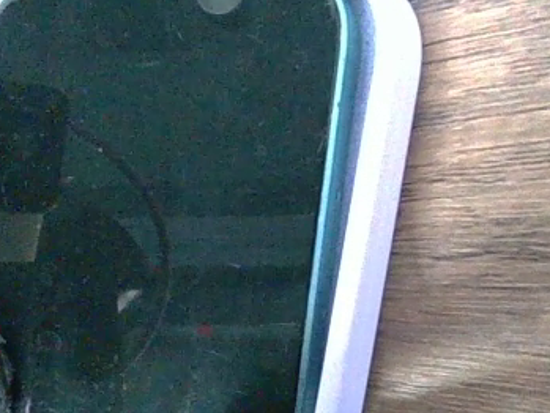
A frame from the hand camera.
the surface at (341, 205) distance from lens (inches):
4
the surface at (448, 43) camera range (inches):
4
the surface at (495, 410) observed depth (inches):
3
